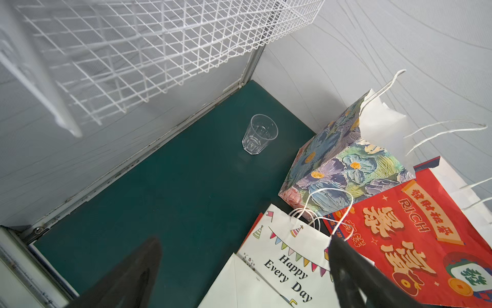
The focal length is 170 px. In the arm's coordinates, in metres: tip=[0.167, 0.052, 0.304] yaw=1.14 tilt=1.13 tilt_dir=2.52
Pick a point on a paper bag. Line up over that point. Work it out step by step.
Paper bag: pixel (352, 158)
Where the gripper would land: (184, 270)
Error right in the image ≈ 0.241 m
Error up in the image ≈ 0.153 m
Image right, in the arm's axes = (cos(yaw), sin(yaw)) = (cos(1.14), sin(1.14)) = (0.418, 0.909)
Image up, in the arm's axes = (-sin(yaw), cos(yaw)) = (-0.909, 0.418)
Move = error right · image right + error up · image up = 0.241 · (0.418, 0.909) + 0.153 · (-0.909, 0.418) = (-0.038, 0.283) m
Target = tip + move = (0.167, 0.052) + (-0.038, 0.283) = (0.129, 0.335) m
Length of the move = √((-0.038)² + 0.283²) = 0.286 m
Lined up before the move (within 0.02 m)? 0.286 ≥ 0.02, so no
